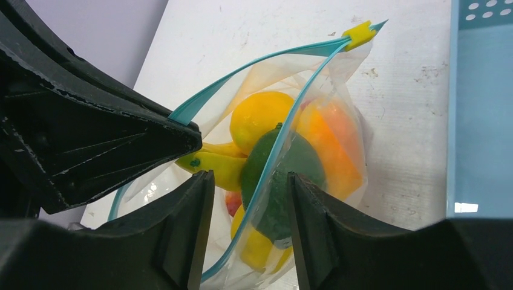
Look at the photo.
Operator: Which side of the image would the yellow toy banana at (227, 165) move toward on its way to the light-blue basket at (480, 122), the left or the right?
(1) left (2) right
Robot: 2
Operator: moving the gripper 220 mm forward: do the fingertips end up past the light-blue basket at (480, 122)?
(1) No (2) Yes
Robot: 2
Operator: Would the gripper's fingertips be short of the yellow toy banana at (227, 165) after a 20 mm push forward?
(1) No (2) Yes
Robot: 2
